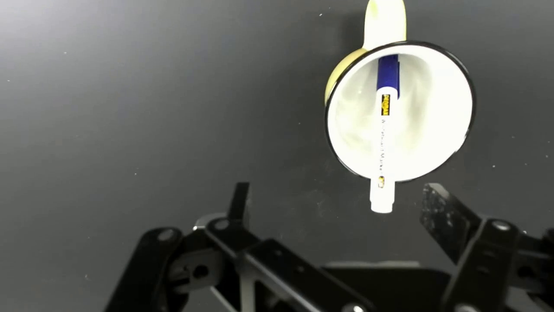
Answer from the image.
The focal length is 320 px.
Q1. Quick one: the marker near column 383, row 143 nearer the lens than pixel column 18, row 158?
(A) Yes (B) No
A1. (A) Yes

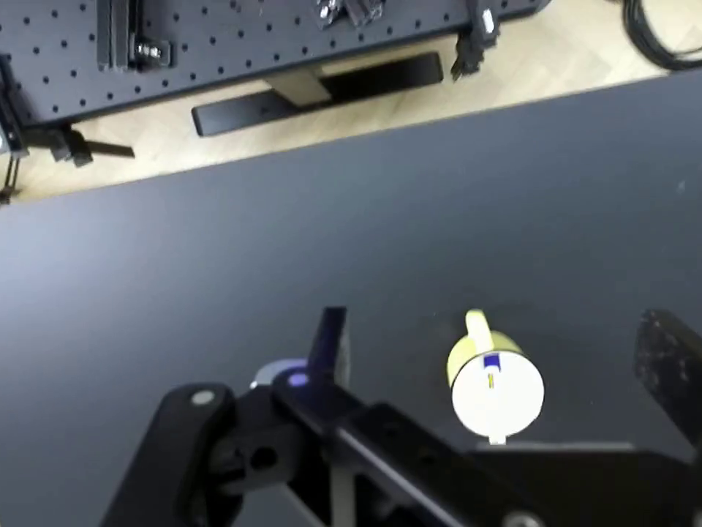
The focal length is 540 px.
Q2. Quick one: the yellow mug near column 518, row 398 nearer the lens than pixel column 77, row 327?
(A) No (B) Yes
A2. (B) Yes

